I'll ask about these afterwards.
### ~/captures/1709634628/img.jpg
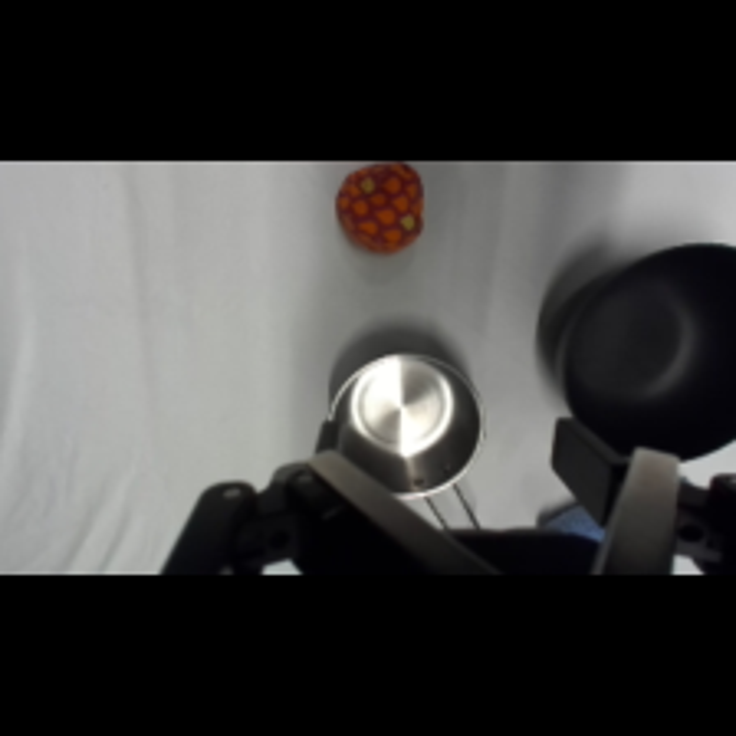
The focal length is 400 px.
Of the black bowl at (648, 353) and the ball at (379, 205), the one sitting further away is the black bowl.
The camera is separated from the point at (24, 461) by 0.395 meters.
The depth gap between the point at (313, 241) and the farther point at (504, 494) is 0.063 meters.
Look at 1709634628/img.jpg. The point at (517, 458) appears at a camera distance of 0.393 meters.
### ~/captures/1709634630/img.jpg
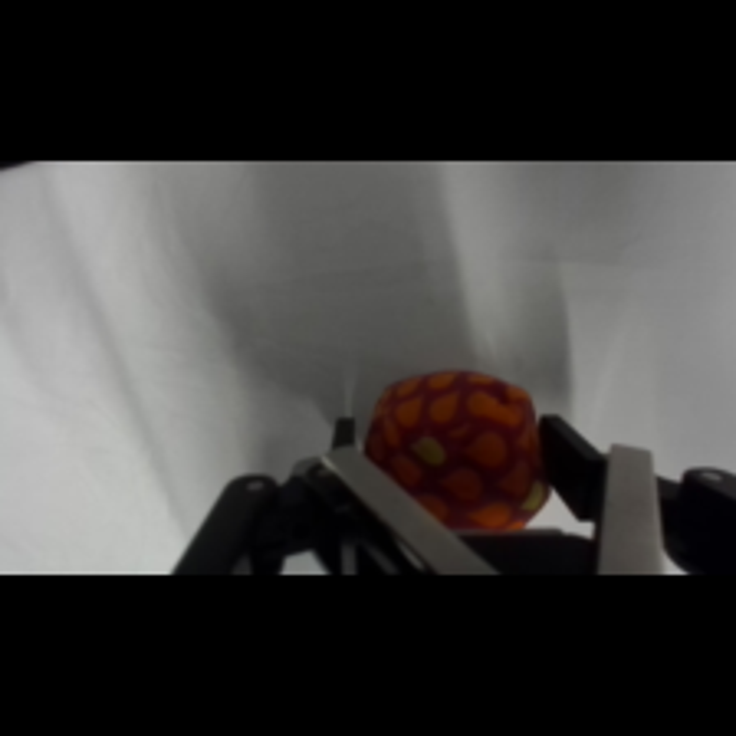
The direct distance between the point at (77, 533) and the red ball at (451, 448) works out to 0.175 meters.
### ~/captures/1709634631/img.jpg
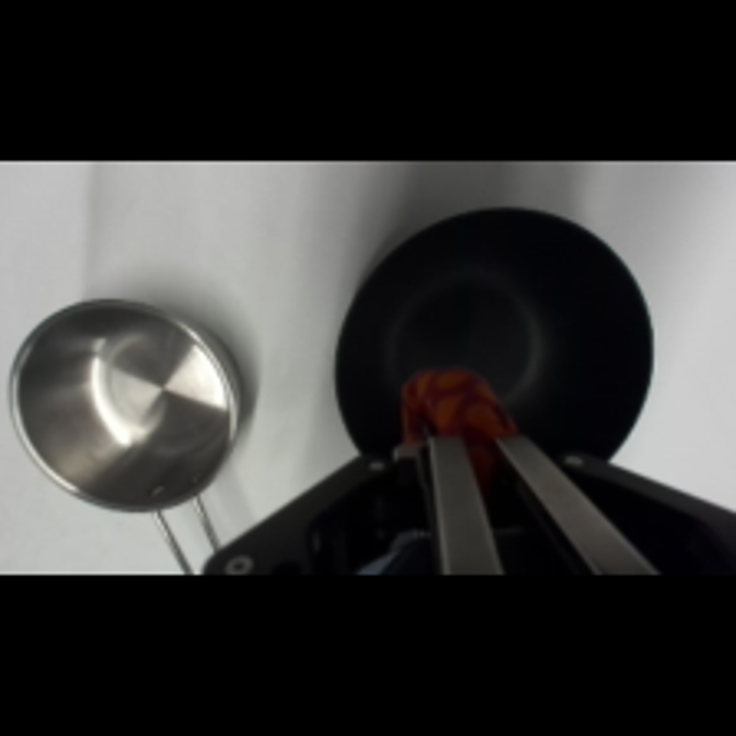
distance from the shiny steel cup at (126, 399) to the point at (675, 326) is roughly 0.385 meters
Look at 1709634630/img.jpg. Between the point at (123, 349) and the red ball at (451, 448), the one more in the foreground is the red ball at (451, 448).
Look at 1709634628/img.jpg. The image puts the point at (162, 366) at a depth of 0.370 meters.
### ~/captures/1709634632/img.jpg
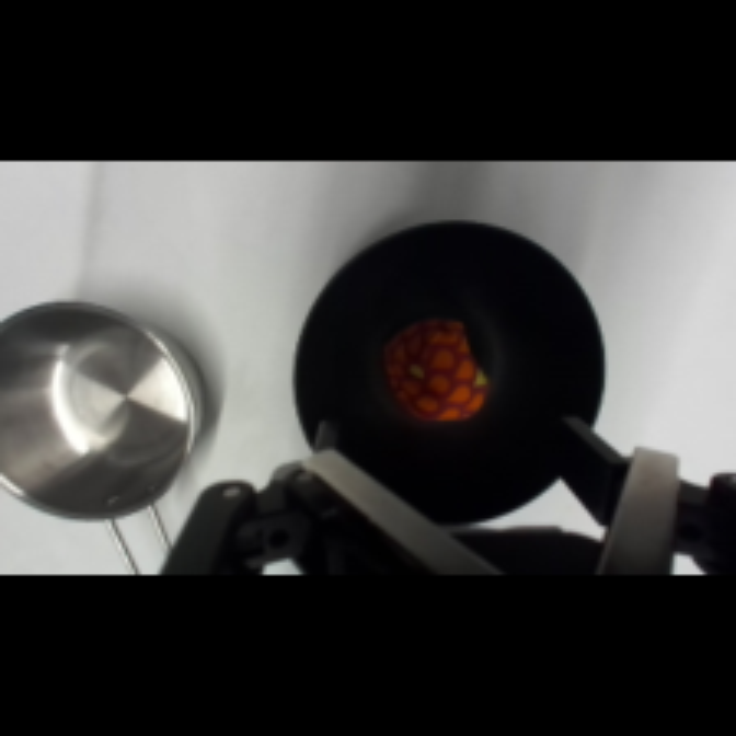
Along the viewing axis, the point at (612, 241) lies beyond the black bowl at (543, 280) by 0.048 meters.
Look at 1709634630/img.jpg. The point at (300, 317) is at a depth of 0.164 meters.
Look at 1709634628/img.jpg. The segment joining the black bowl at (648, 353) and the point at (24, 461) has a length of 0.605 meters.
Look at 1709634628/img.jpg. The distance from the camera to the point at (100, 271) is 0.347 meters.
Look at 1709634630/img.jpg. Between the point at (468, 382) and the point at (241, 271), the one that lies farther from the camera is the point at (241, 271).
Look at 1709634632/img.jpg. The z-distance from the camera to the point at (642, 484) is 0.094 meters.
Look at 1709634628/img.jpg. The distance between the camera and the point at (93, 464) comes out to 0.396 meters.
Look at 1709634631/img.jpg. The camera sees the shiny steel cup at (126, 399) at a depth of 0.279 meters.
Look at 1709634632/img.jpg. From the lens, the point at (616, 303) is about 0.276 meters away.
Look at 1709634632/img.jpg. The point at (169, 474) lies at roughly 0.247 meters from the camera.
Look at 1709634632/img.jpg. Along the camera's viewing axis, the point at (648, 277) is 0.274 meters out.
